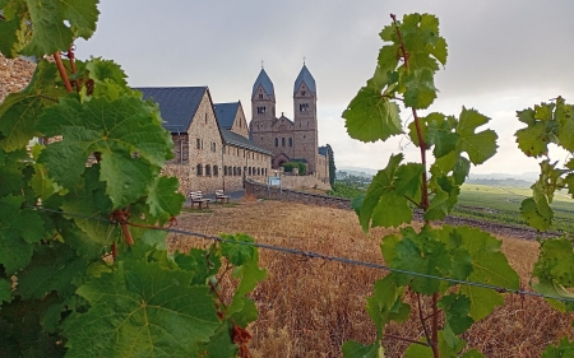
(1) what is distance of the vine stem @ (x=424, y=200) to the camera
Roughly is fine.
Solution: 113 cm
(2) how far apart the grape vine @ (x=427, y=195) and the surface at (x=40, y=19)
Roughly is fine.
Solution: 83 cm
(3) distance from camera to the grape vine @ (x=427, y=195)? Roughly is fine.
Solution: 113 cm
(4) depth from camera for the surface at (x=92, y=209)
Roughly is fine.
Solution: 112 cm
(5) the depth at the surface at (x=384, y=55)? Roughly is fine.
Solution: 114 cm
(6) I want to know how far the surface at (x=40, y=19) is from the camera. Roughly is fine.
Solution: 110 cm
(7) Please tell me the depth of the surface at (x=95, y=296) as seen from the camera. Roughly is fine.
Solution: 108 cm
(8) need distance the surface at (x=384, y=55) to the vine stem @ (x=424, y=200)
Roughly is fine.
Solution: 30 cm
